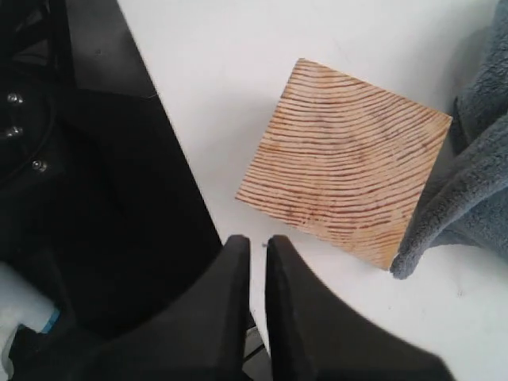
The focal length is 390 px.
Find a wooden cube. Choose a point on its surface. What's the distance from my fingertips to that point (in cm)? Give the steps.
Where the fingertips would meet: pixel (258, 284), depth ≈ 12.0 cm
Wooden cube: pixel (339, 170), depth ≈ 18.5 cm
Ahead = object depth - fingertip depth = 18.5 - 12.0 = 6.5 cm
Right of the fingertips ≈ 3.9 cm
Down from the fingertips ≈ -3.6 cm
Straight-line distance = √(ahead² + right² + down²) = √(6.5² + 3.9² + (-3.6)²) = 8.4 cm
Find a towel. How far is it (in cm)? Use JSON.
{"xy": [463, 204], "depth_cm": 20.1}
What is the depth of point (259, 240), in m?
0.27
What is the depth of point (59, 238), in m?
0.38
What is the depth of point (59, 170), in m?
0.27
